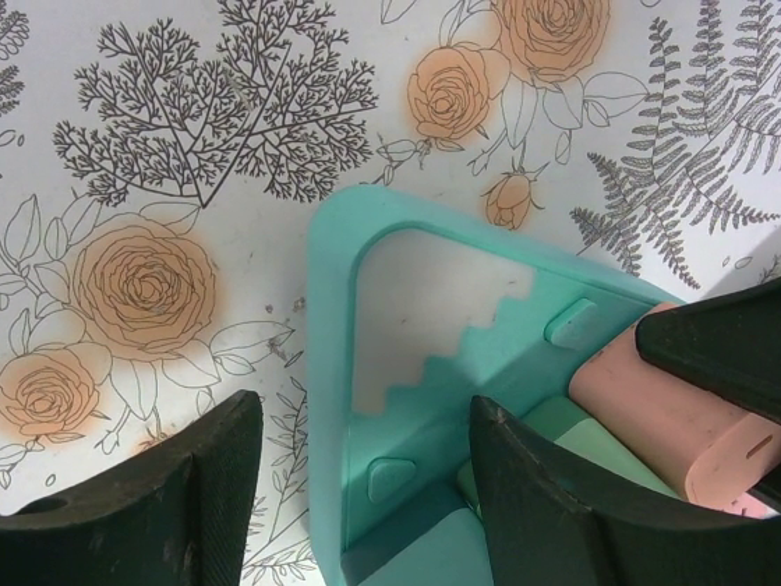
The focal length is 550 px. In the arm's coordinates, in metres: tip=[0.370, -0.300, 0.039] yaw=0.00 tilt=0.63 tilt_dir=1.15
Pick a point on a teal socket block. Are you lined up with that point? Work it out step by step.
Teal socket block: pixel (332, 349)
Going straight down, the gripper lands at: (361, 404)
Error right in the image ≈ -0.009 m
Error up in the image ≈ 0.019 m
Image right, in the arm's axes = (cos(yaw), sin(yaw)) = (cos(0.00), sin(0.00)) = (1.000, 0.000)
Image up, in the arm's axes = (-sin(yaw), cos(yaw)) = (0.000, 1.000)
Move = error right × image right + error up × image up = -0.009 × (1.000, 0.000) + 0.019 × (0.000, 1.000) = (-0.009, 0.019) m
Goal = tip + move = (0.370, -0.300) + (-0.009, 0.019) = (0.361, -0.281) m
Distance to move = √((-0.009)² + 0.019²) = 0.021 m
Lined up (within 0.02 m)? 0.021 ≥ 0.02, so no
